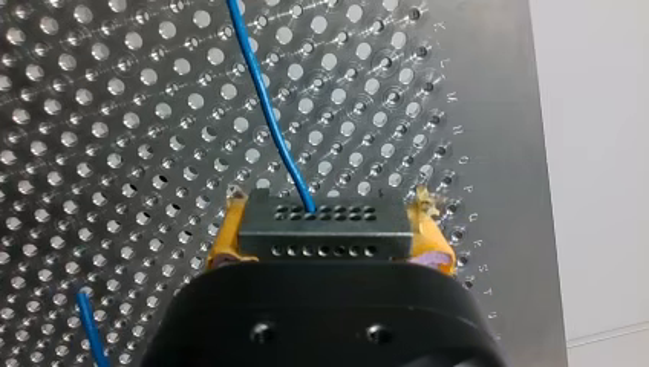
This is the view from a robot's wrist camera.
The grey connector at pixel 325,228 has a depth from the camera of 11.7 centimetres.
Pixel 190,152 has a depth from the camera of 27.8 centimetres.
Pixel 378,81 has a depth from the camera of 26.4 centimetres.
Pixel 146,94 has a depth from the camera of 26.5 centimetres.
